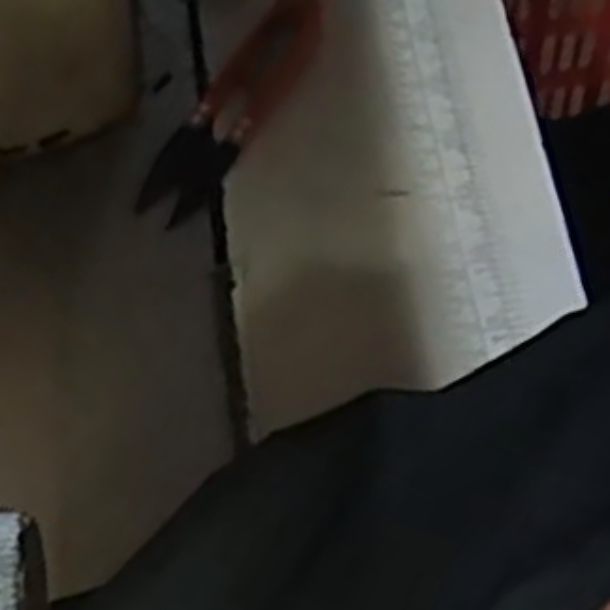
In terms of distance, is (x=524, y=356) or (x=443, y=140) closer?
(x=524, y=356)

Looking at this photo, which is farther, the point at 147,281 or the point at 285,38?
the point at 285,38

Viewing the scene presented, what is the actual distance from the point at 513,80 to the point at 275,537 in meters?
0.217

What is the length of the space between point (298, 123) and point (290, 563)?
185mm

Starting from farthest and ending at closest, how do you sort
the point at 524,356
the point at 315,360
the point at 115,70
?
the point at 115,70 → the point at 315,360 → the point at 524,356

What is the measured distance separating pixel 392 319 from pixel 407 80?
9.9 cm

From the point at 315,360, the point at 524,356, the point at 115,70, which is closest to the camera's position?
the point at 524,356

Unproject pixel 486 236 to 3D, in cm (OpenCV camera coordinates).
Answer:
(5.8, -2.2, 41.1)

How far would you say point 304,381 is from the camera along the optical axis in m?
0.382

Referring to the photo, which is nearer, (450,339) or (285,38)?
(450,339)

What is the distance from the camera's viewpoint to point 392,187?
1.383ft

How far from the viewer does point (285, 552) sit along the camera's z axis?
11.42 inches

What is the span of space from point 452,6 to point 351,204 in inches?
3.77

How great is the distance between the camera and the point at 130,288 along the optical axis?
1.304 feet

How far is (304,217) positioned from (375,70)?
0.229ft

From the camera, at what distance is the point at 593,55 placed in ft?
3.107

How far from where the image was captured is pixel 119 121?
43.5cm

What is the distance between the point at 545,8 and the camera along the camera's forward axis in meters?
0.908

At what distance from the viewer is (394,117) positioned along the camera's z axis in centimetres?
43.8

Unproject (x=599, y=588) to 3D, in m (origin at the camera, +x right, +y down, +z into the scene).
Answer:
(0.066, 0.063, 0.282)

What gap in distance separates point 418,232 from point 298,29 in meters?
0.092

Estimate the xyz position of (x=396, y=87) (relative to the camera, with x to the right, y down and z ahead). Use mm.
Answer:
(32, -76, 446)

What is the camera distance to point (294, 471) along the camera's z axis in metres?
0.305
